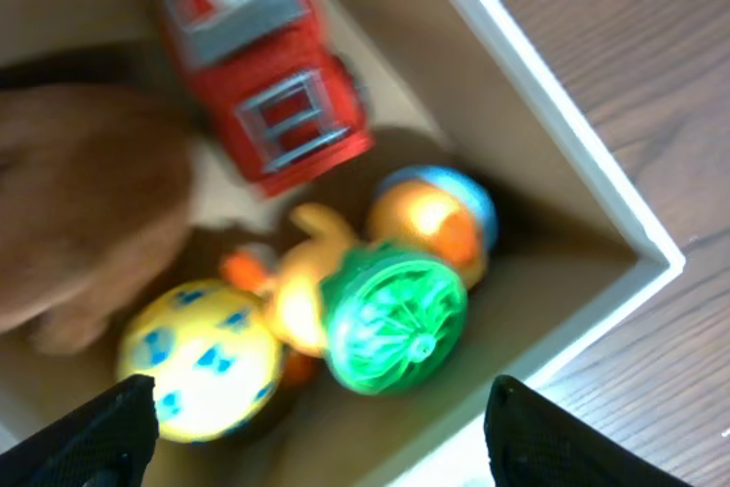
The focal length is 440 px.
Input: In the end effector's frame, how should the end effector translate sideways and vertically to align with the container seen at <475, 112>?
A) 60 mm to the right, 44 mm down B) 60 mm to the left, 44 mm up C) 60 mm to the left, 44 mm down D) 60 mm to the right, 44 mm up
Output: D)
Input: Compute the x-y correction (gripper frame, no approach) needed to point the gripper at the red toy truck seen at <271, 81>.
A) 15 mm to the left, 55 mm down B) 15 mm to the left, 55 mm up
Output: B)
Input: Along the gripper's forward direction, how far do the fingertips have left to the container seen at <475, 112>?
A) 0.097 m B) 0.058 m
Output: A)
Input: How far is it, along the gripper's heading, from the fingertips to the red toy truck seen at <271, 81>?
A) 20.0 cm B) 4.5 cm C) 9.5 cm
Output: C)
